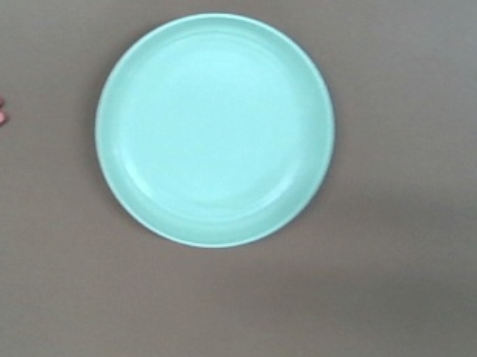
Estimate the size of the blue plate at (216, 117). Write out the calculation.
True size ≈ 19.8 cm
Edge pixels: (96, 130), (333, 130)
Size in the image = 333 − 96 = 237 px
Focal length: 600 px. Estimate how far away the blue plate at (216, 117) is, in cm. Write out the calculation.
Depth = focal length × true size ÷ size in the image = 600 × 19.8 ÷ 237 = 50.1 cm
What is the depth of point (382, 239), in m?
0.544
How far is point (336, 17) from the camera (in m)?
0.502
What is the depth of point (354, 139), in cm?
52.4
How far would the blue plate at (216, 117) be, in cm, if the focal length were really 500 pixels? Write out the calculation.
Depth = focal length × true size ÷ size in the image = 500 × 19.8 ÷ 237 = 41.8 cm
